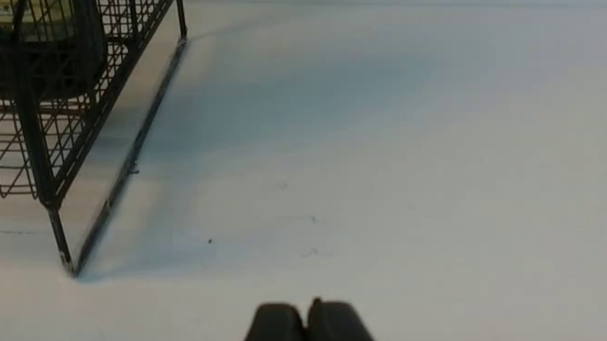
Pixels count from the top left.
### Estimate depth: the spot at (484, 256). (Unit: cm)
About 36.8 cm.

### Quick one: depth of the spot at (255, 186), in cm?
About 40.1 cm.

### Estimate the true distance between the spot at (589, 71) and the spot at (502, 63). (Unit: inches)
About 1.9 in.

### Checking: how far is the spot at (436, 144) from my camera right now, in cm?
About 43.2 cm.

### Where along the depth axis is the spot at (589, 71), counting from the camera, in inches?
About 19.4 in.

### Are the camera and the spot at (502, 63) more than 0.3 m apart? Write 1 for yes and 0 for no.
1

